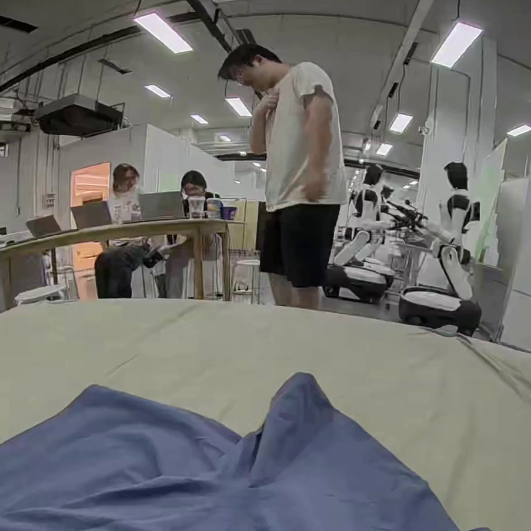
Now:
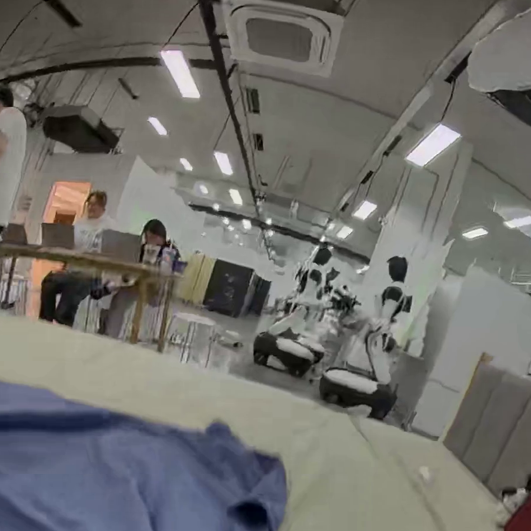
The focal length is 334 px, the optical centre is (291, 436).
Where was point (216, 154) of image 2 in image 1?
[228, 101]
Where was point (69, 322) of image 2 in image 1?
[128, 295]
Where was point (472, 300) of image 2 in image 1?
out of view
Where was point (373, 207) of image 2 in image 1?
[408, 119]
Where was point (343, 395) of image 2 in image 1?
[426, 316]
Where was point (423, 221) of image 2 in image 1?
[465, 125]
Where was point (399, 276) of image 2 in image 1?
[461, 183]
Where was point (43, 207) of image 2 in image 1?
[68, 198]
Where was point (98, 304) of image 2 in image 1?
[152, 272]
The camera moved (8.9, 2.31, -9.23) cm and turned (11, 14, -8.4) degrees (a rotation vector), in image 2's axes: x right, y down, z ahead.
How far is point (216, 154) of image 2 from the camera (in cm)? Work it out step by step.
In image 1: (228, 101)
Lens distortion: too large to triangulate
Depth by eye: about 531.2 cm
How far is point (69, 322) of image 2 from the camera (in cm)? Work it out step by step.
In image 1: (128, 295)
Lens distortion: too large to triangulate
Depth by eye: about 223.0 cm
